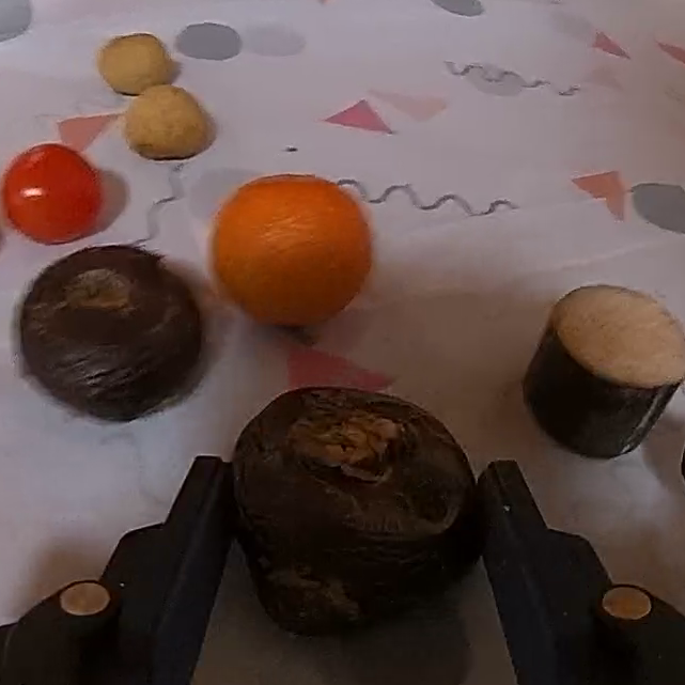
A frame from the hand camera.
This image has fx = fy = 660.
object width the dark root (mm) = 41
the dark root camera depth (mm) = 99
